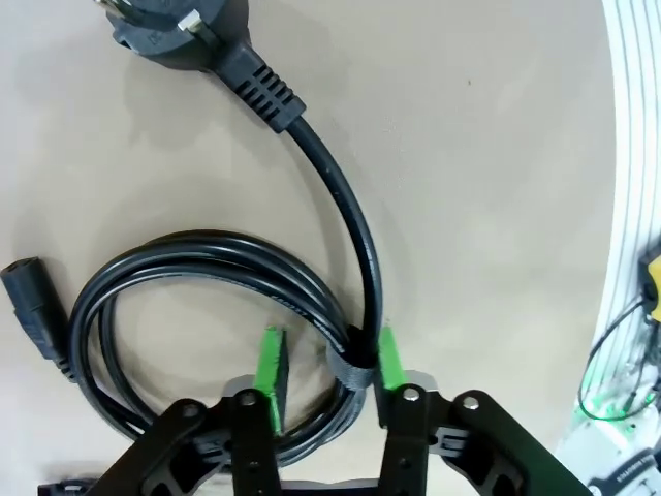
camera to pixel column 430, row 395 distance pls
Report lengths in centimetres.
approx. 10.3cm
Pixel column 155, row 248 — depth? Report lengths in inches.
approx. 4.7in
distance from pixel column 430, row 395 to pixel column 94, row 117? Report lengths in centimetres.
approx. 14.3cm
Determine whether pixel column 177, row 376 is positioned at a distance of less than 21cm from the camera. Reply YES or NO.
YES
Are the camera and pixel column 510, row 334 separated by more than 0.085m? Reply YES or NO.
YES
